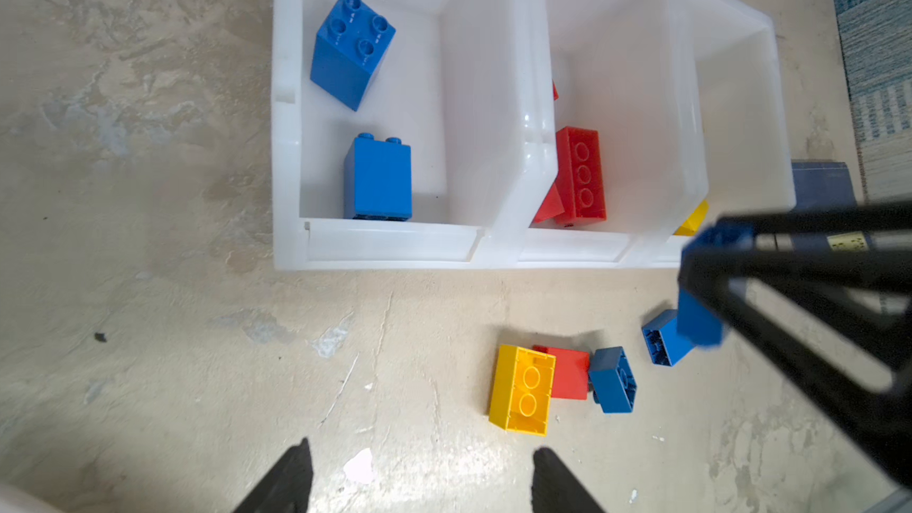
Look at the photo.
To line the blue lego near [357, 33] up vertically with the red lego near [572, 361] in the picture, must the blue lego near [357, 33] slide to the left?
[a] yes
[b] no
=> [b]
Trimming the picture strip by strip from its bottom, does the blue lego near [357, 33] survive longer than the red lego near [572, 361]?
[a] no
[b] yes
=> [b]
If you traced a finger across the picture starting from its right side, would it hit the red lego near [572, 361] after the blue lego near [357, 33]?
[a] no
[b] yes
=> [a]
